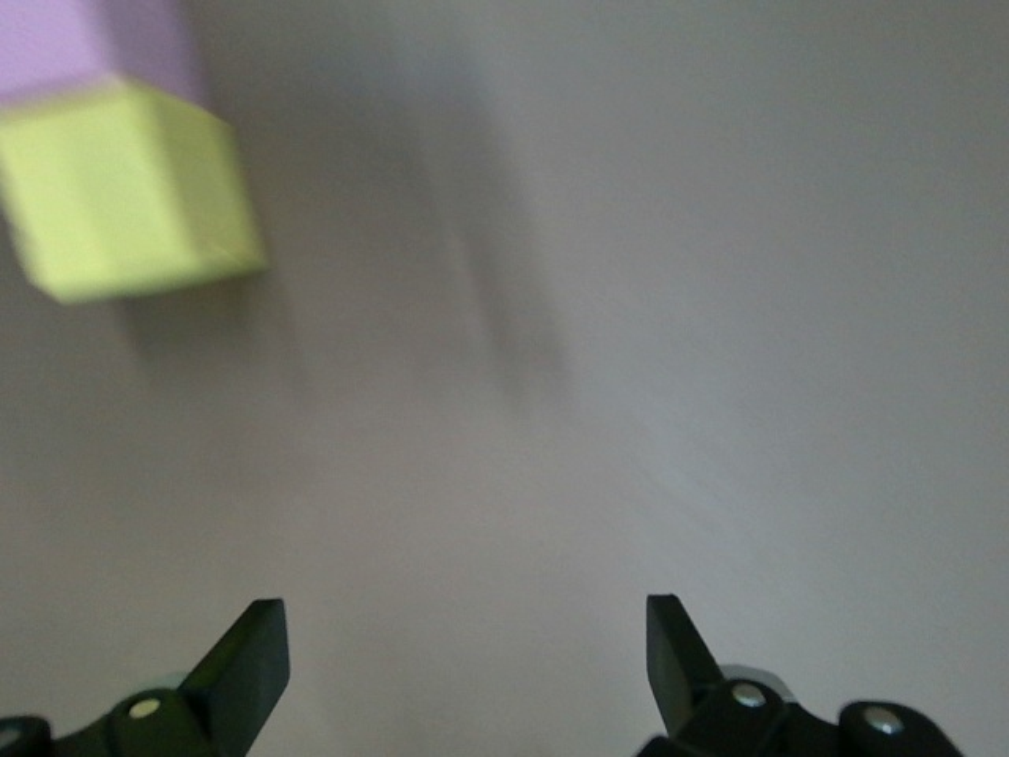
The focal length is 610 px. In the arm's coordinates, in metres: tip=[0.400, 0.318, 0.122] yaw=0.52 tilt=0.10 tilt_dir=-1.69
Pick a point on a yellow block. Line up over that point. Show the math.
Yellow block: at (126, 188)
Going straight down, the gripper lands at: (498, 455)
Error right in the image ≈ -0.126 m
Error up in the image ≈ 0.117 m
Image right, in the arm's axes = (cos(yaw), sin(yaw)) = (cos(0.52), sin(0.52)) = (0.868, 0.497)
Image up, in the arm's axes = (-sin(yaw), cos(yaw)) = (-0.497, 0.868)
Move = error right · image right + error up · image up = -0.126 · (0.868, 0.497) + 0.117 · (-0.497, 0.868) = (-0.168, 0.039) m
Goal = tip + move = (0.400, 0.318) + (-0.168, 0.039) = (0.232, 0.357) m
Distance to move = √((-0.168)² + 0.039²) = 0.172 m
Lined up already (within 0.02 m)? 0.172 ≥ 0.02, so no
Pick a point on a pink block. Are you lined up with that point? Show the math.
Pink block: at (89, 40)
Going straight down, the gripper lands at: (498, 455)
Error right in the image ≈ -0.130 m
Error up in the image ≈ 0.165 m
Image right, in the arm's axes = (cos(yaw), sin(yaw)) = (cos(0.52), sin(0.52)) = (0.868, 0.497)
Image up, in the arm's axes = (-sin(yaw), cos(yaw)) = (-0.497, 0.868)
Move = error right · image right + error up · image up = -0.130 · (0.868, 0.497) + 0.165 · (-0.497, 0.868) = (-0.195, 0.079) m
Goal = tip + move = (0.400, 0.318) + (-0.195, 0.079) = (0.205, 0.397) m
Distance to move = √((-0.195)² + 0.079²) = 0.210 m
Lined up (within 0.02 m)? 0.210 ≥ 0.02, so no
